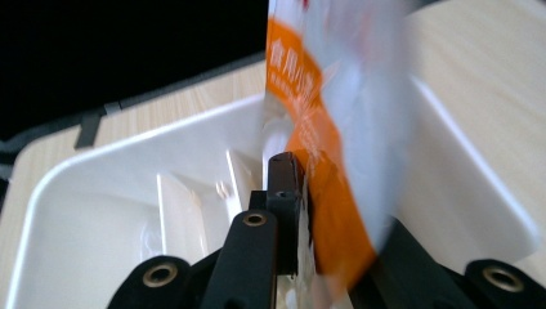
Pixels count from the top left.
**Question:** i need the depth for the tray located at (83,213)
(a) 18.8 cm
(b) 9.8 cm
(c) 5.2 cm
**Answer:** (a)

**Question:** the depth at pixel (235,238)?
(a) 4.2 cm
(b) 9.9 cm
(c) 6.5 cm
**Answer:** (c)

**Question:** What depth would a depth sensor at the camera report for pixel (197,99)?
(a) 14.6 cm
(b) 31.7 cm
(c) 68.6 cm
**Answer:** (b)

**Question:** Which is further into the scene, pixel (165,290) or pixel (528,159)?
(a) pixel (528,159)
(b) pixel (165,290)
**Answer:** (a)

**Question:** I want to know how far pixel (509,107) is from the camera.
(a) 52.2 cm
(b) 5.1 cm
(c) 11.1 cm
(d) 24.0 cm
**Answer:** (d)

**Question:** So how far away from us is pixel (37,280) in this picture?
(a) 14.8 cm
(b) 7.7 cm
(c) 4.0 cm
**Answer:** (a)

**Question:** distance the tray located at (83,213) and pixel (235,238)
(a) 4.9 cm
(b) 9.1 cm
(c) 17.2 cm
**Answer:** (c)

**Question:** How far does the camera sit from pixel (368,265)?
(a) 6.2 cm
(b) 1.5 cm
(c) 3.0 cm
(d) 0.7 cm
**Answer:** (a)

